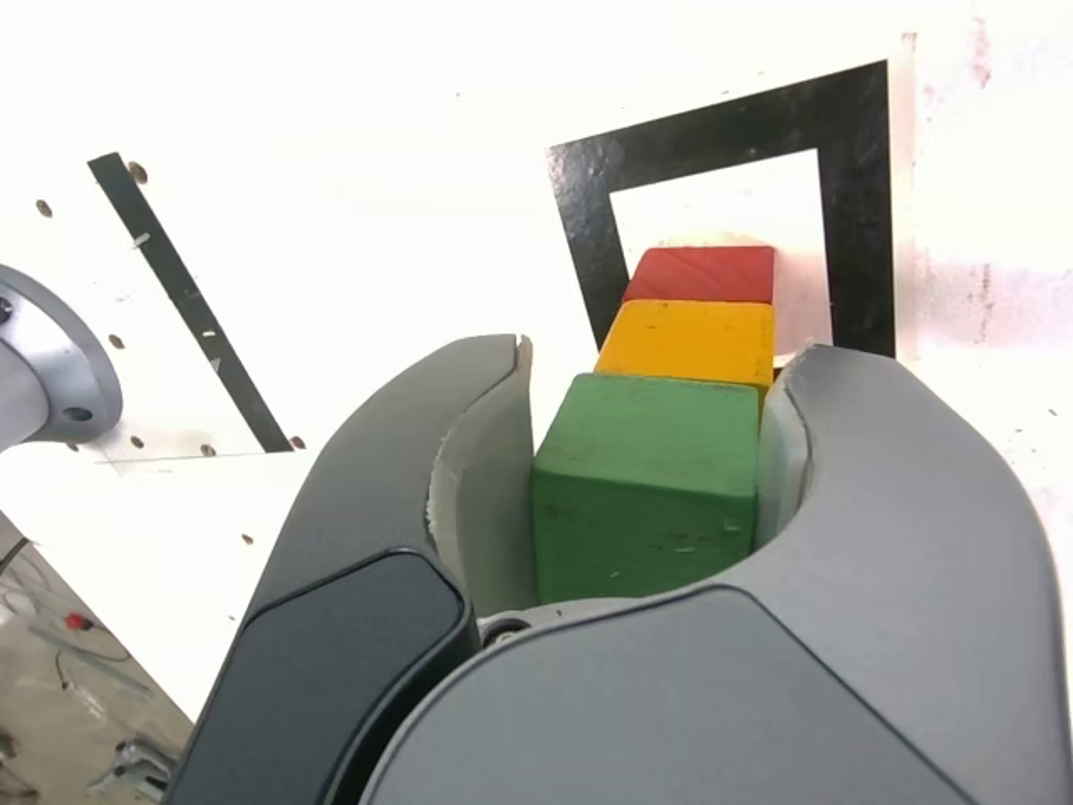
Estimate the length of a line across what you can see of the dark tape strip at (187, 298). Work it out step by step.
True span ~ 15.0 cm
Edge pixels: (101, 157), (281, 451)
Span in the image = sqrt((281 - 101)**2 + (451 - 157)**2) = 345 px
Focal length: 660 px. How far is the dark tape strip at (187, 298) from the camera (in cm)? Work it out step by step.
Distance = focal length * true span / span in the image = 660 * 15.0 / 345 = 28.7 cm
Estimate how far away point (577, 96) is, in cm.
19.5
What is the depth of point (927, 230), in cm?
18.7
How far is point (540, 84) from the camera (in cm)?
19.7
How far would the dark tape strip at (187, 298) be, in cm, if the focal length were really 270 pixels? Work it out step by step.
Distance = focal length * true span / span in the image = 270 * 15.0 / 345 = 11.7 cm
